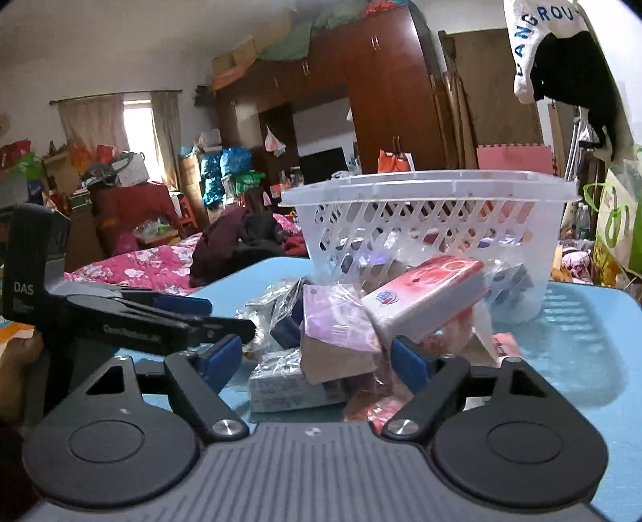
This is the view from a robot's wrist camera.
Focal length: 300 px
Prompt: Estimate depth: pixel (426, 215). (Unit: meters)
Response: ~0.230 m

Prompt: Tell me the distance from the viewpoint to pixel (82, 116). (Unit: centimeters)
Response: ~229.1 cm

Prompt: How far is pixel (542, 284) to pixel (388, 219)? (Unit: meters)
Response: ~0.151 m

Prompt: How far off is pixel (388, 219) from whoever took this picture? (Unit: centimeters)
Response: ~24.1 cm

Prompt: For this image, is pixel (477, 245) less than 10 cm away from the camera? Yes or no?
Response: no

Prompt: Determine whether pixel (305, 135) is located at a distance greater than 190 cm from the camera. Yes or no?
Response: yes

